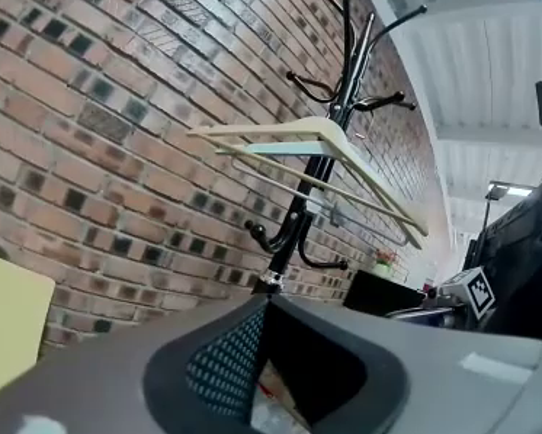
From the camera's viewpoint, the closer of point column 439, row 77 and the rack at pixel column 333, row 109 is the rack at pixel column 333, row 109.
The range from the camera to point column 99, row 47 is 12.2 inches.
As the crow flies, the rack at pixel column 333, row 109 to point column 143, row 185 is 18.1 inches.
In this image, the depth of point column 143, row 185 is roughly 18.3 inches.
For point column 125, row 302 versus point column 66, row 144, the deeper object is point column 125, row 302.
